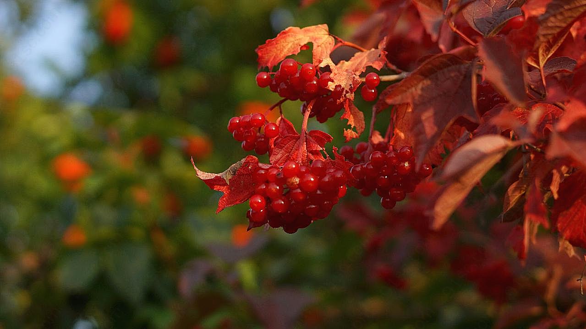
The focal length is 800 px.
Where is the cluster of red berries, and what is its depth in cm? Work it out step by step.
Location: (295, 195)
Edge pixels: (247, 211), (347, 178)
Apparent span = sqrt((347 - 247)**2 + (211 - 178)**2) = 105 px
True span ~ 5.2 cm
Distance = focal length * true span / apparent span = 800 * 5.2 / 105 = 39.6 cm
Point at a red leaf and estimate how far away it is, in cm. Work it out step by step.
Location: (435, 98)
Edge pixels: (418, 158), (454, 56)
Apparent span = sqrt((454 - 418)**2 + (158 - 56)**2) = 108 px
True span ~ 5.1 cm
Distance = focal length * true span / apparent span = 800 * 5.1 / 108 = 37.8 cm
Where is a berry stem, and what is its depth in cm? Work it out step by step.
Location: (304, 127)
Edge pixels: (298, 161), (312, 99)
Apparent span = sqrt((312 - 298)**2 + (161 - 99)**2) = 64 px
True span ~ 3.3 cm
Distance = focal length * true span / apparent span = 800 * 3.3 / 64 = 41.2 cm
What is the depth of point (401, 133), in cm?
42.3
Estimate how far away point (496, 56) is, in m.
0.354
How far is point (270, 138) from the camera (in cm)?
42.4
